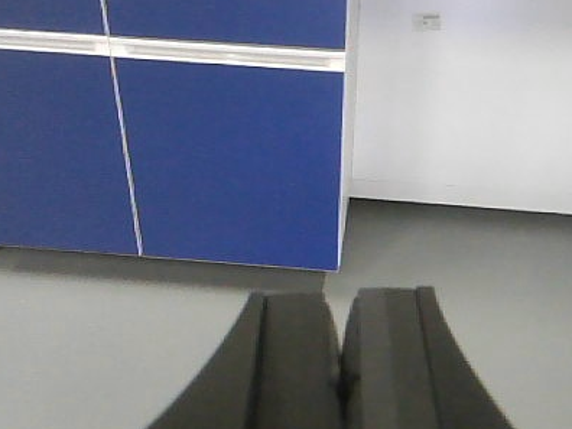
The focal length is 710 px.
How far does the spot at pixel (324, 211) lie from the point of view of this shot (metres)?
Answer:
It's about 1.30 m away.
What's the spatial distance between the spot at pixel (187, 129) and the spot at pixel (501, 46) (metres)?
Answer:
About 0.66 m.
Checking: how far is the spot at pixel (210, 6) from my camera right now (metres)?
Answer:
The camera is 1.12 m from the spot at pixel (210, 6).
How much is the distance from the spot at pixel (253, 289) to the spot at pixel (210, 6) (metres)?
Answer:
I get 0.57 m.
What distance is the spot at pixel (197, 345) from the camera at (metres)?
Answer:
Depth: 1.32 m.
